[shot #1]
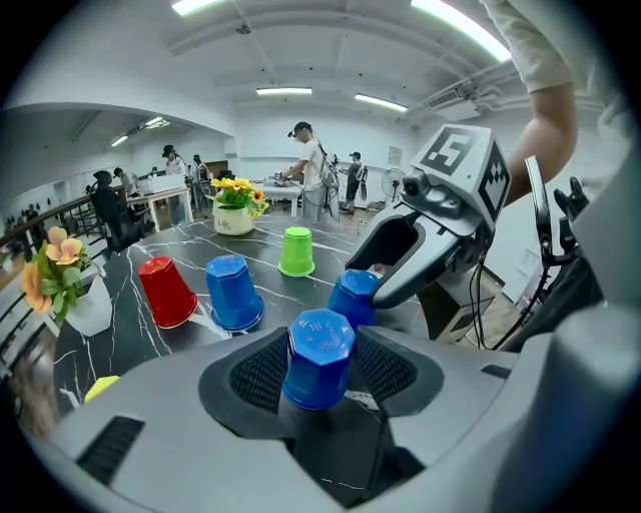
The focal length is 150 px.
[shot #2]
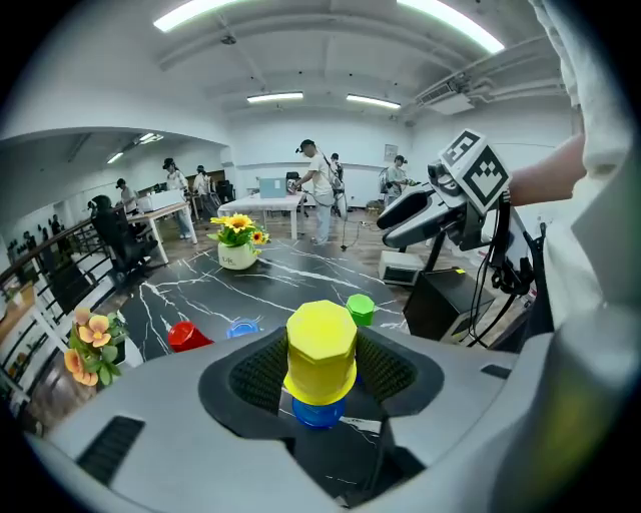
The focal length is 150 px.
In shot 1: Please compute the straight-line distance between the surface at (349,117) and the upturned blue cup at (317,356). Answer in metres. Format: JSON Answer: {"value_m": 5.46}
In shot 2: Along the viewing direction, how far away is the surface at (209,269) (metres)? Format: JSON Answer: {"value_m": 0.45}
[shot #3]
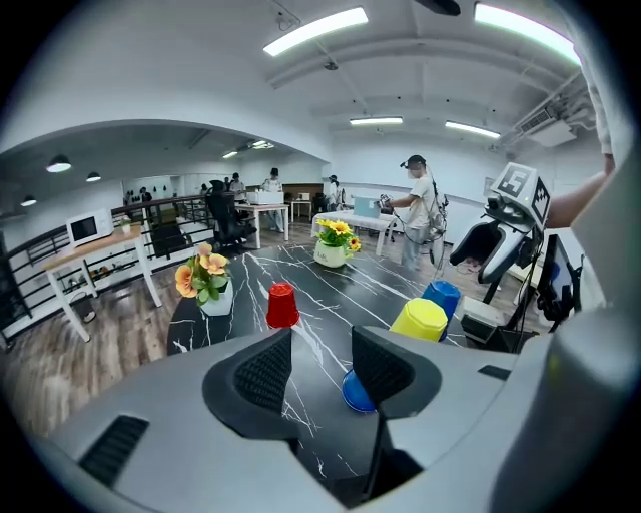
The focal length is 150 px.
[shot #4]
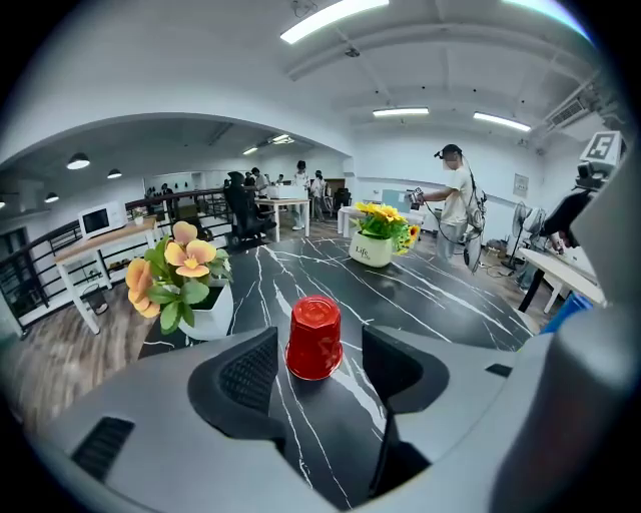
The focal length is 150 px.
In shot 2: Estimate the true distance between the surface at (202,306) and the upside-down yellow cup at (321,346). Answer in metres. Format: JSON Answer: {"value_m": 0.37}
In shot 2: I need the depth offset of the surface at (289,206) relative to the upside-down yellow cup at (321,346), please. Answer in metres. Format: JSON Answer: {"value_m": 1.44}
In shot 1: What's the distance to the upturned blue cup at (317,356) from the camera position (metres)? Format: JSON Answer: {"value_m": 0.08}
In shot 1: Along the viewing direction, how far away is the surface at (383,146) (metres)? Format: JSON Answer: {"value_m": 4.02}
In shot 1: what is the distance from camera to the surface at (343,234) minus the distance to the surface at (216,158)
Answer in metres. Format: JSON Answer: {"value_m": -3.26}
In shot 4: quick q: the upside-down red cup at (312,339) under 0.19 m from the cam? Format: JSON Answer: {"value": true}
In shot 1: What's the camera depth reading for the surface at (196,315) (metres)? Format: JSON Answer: {"value_m": 0.17}
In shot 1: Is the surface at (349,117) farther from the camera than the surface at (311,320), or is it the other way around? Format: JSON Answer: {"value": "surface at (349,117)"}
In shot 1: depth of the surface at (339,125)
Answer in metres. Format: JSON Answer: {"value_m": 3.68}
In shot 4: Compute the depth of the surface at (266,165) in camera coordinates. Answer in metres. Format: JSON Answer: {"value_m": 5.41}
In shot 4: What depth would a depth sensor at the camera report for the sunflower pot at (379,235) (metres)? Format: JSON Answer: {"value_m": 0.39}
